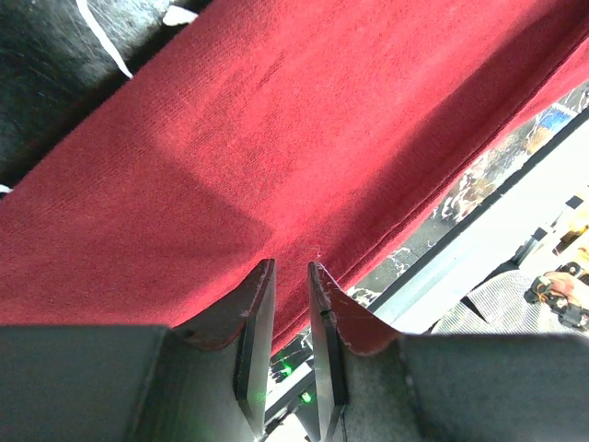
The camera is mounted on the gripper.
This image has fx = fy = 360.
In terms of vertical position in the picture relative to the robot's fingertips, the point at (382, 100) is further up.
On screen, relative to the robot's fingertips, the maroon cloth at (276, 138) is higher.
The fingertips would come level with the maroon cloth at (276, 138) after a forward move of 1.5cm.
